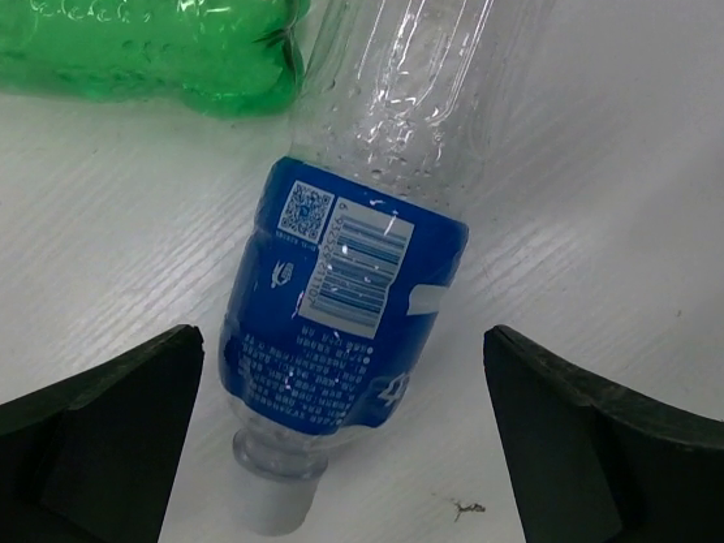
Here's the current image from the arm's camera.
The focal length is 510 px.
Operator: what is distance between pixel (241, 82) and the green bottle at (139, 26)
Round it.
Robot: That's roughly 3 cm.
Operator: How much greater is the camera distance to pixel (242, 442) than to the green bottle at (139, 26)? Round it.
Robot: My estimate is 2 cm.
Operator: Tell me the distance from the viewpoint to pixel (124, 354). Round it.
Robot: I'd say 12 cm.
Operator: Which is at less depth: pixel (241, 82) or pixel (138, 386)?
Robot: Pixel (138, 386) sits closer.
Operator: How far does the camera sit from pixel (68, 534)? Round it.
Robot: Somewhere near 8 cm.
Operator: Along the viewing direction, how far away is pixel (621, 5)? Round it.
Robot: The depth is 19 cm.
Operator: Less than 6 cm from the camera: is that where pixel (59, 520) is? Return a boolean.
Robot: false
